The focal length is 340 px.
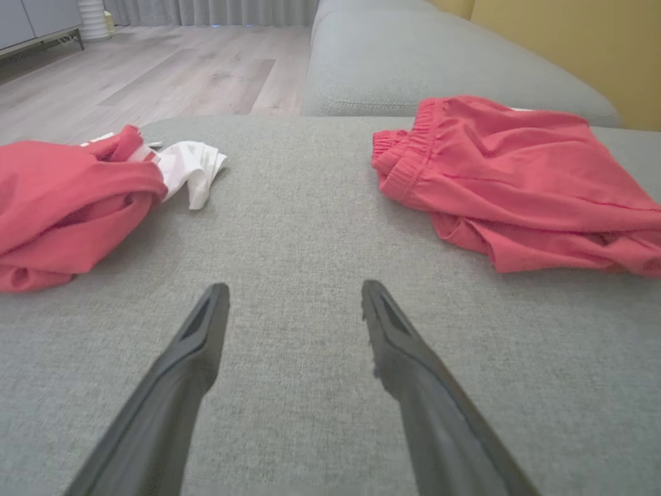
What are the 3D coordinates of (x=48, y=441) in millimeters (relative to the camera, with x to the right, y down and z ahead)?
(-124, 85, 128)

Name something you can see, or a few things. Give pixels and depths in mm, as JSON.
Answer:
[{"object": "shorts", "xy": [534, 186], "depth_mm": 207}]

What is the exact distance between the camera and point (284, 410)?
145mm

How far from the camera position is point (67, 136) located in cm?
116.5

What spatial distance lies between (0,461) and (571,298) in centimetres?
29.2

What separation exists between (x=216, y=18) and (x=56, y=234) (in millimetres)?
3737

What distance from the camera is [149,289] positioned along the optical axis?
18.6 centimetres

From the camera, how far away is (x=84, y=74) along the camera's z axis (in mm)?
1810

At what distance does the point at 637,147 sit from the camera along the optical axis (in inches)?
14.05

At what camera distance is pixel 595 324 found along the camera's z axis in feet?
0.607

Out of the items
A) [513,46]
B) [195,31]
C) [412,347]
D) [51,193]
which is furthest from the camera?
[195,31]

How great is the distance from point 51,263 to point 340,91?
0.536 metres

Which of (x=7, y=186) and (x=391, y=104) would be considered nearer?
(x=7, y=186)

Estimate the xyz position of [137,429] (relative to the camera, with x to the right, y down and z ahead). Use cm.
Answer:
(-3.5, 3.3, 5.6)

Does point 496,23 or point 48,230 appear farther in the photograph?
point 496,23

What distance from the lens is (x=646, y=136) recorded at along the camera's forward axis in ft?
1.303

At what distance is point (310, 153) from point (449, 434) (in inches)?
11.13

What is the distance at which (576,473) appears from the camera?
137 mm
